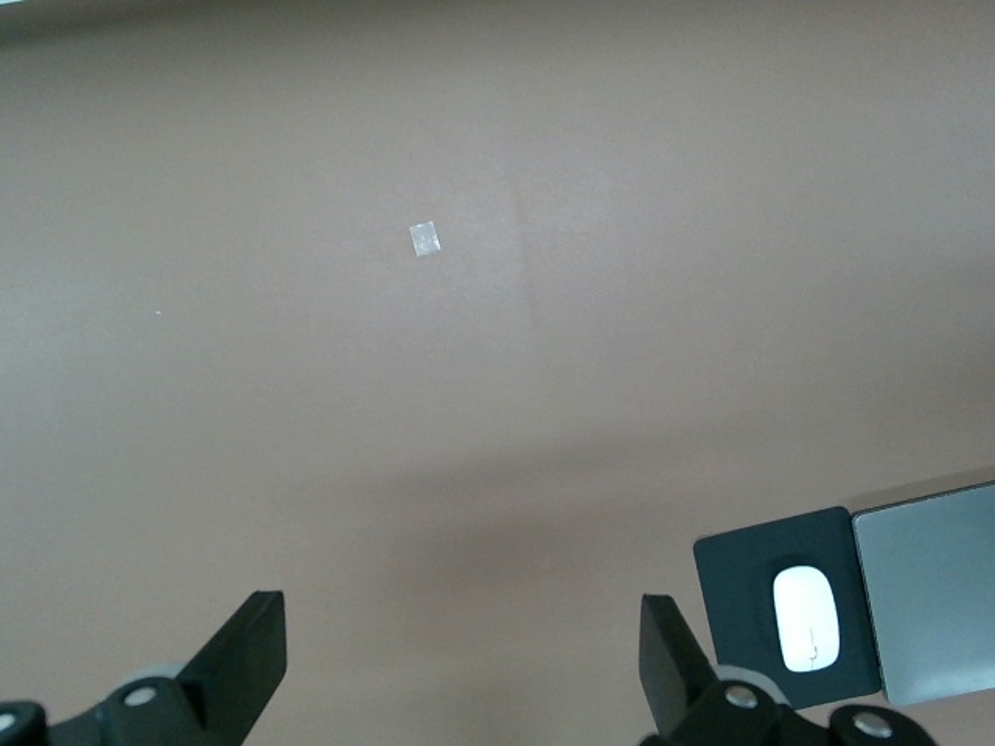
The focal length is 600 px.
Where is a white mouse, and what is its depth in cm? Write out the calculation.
Location: (802, 594)
Endpoints: (799, 565), (814, 670)
Apparent span = √((814 - 799)² + (670 - 565)²) = 106 px
Real span ≈ 11.2 cm
Distance = focal length × real span / apparent span = 600 × 11.2 / 106 = 63.4 cm
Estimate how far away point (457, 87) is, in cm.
57.5
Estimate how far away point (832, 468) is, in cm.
60.5
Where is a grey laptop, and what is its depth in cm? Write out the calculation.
Location: (927, 550)
Endpoints: (922, 499), (959, 693)
Apparent span = √((959 - 922)² + (693 - 499)²) = 197 px
Real span ≈ 21.0 cm
Distance = focal length × real span / apparent span = 600 × 21.0 / 197 = 64.0 cm
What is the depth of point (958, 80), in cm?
56.6
